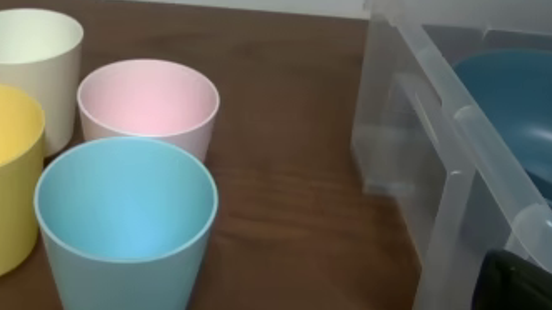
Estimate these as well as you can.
Q1. If you crop this photo from the top edge downward, is the pink cup at <144, 97> the last of the two to be cut away, compared with the blue cup at <125, 190>?
A1. no

Q2. Does hugging the right side of the frame give less or more clearance from the pink cup at <144, 97> than hugging the left side?
A2. more

Q3. Poking the pink cup at <144, 97> so it moves away from the image's vertical centre line: right or left side?
A3. right

